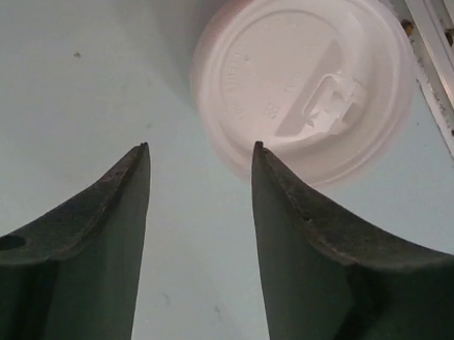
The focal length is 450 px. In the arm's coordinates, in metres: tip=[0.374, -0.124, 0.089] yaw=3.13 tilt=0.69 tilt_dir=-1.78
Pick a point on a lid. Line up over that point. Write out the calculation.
Lid: at (302, 76)
Spot straight below the gripper: (174, 104)
Gap right in the image: about 0.054 m
Gap up in the image: about 0.019 m
Image right, in the arm's axes = (cos(yaw), sin(yaw)) = (cos(3.13), sin(3.13)) = (-1.000, 0.012)
Image up, in the arm's axes = (-sin(yaw), cos(yaw)) = (-0.012, -1.000)
Move = gap right * image right + gap up * image up = 0.054 * (-1.000, 0.012) + 0.019 * (-0.012, -1.000) = (-0.054, -0.018) m
Target = tip + move = (0.374, -0.124) + (-0.054, -0.018) = (0.320, -0.142) m
Length of the move = sqrt((-0.054)^2 + (-0.018)^2) = 0.057 m
Already lined up (within 0.02 m)? 0.057 >= 0.02, so no
